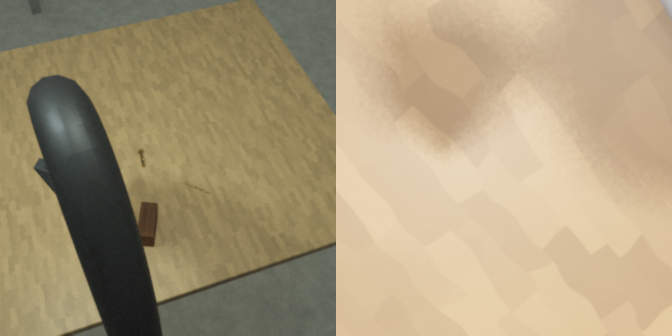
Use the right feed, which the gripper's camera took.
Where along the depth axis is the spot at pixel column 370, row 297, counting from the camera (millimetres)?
around 256 mm
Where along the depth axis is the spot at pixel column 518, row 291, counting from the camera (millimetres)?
around 254 mm
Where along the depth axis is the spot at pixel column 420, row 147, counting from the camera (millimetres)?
around 241 mm
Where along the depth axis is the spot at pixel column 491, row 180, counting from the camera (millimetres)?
around 243 mm
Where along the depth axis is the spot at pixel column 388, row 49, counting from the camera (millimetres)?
around 233 mm
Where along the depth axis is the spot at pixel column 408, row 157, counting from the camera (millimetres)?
around 242 mm
